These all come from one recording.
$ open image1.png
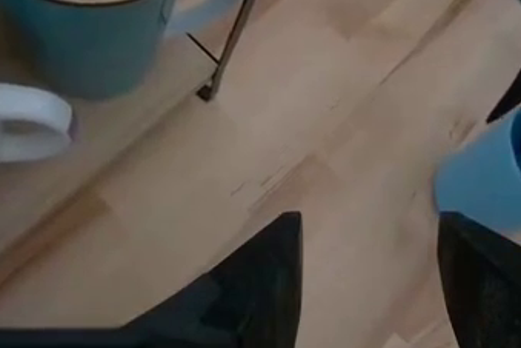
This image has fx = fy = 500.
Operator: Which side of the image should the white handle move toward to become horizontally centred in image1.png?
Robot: right
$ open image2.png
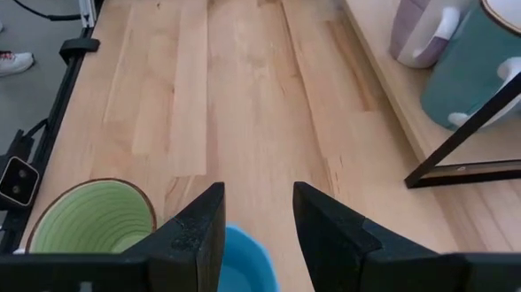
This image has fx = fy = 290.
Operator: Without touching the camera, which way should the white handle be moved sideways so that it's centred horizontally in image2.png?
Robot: left
